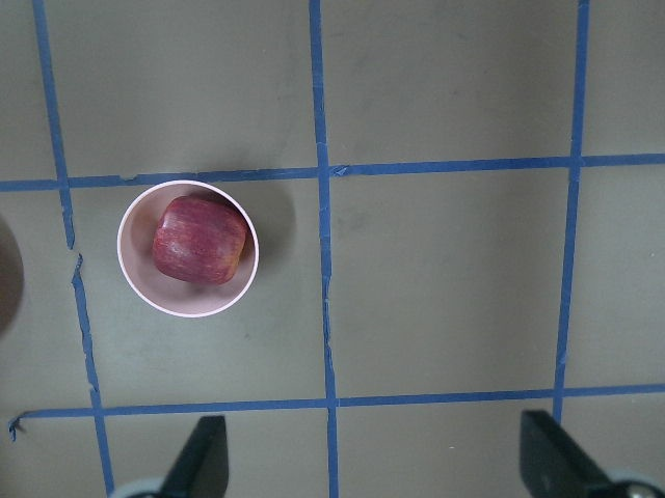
- Give me the depth of the spot at [136, 276]. Answer in mm.
- It's 417 millimetres away.
- How far away does the spot at [549, 22] sit from the point where this was shot? Answer in mm.
- Estimated at 422 millimetres.
- Range to the spot at [63, 95]? Answer in mm.
- Roughly 433 millimetres from the viewpoint.
- Report the depth value at the spot at [366, 16]. Answer in mm.
- That's 420 millimetres.
- How far do you reckon the spot at [410, 322] is from the spot at [366, 16]? Answer in mm.
- roughly 286 millimetres
